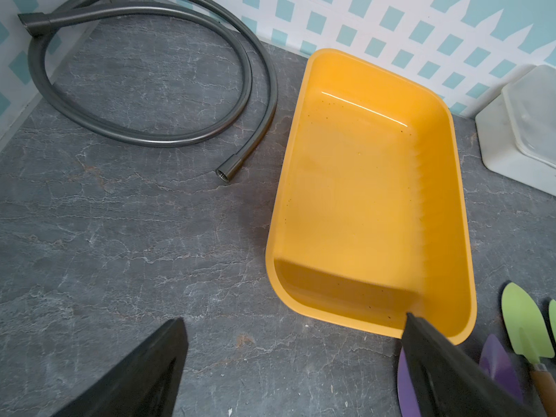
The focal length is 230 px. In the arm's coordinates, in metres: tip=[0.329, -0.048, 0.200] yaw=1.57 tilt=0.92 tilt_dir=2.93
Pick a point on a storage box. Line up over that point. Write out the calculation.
Storage box: pixel (351, 201)
Spot straight below the gripper: (248, 321)
Error right in the picture ≈ 0.143 m
Error up in the picture ≈ 0.150 m
Picture right, in the arm's axes = (cos(yaw), sin(yaw)) = (cos(1.57), sin(1.57)) = (0.001, 1.000)
Picture up, in the arm's axes = (-sin(yaw), cos(yaw)) = (-1.000, 0.001)
Move = error right × picture right + error up × picture up = 0.143 × (0.001, 1.000) + 0.150 × (-1.000, 0.001) = (-0.150, 0.143) m
New position = tip + move = (0.329, -0.048) + (-0.150, 0.143) = (0.179, 0.095) m
Distance to move = √((-0.150)² + 0.143²) = 0.207 m
Lined up to begin with (within 0.02 m)? 0.207 ≥ 0.02, so no
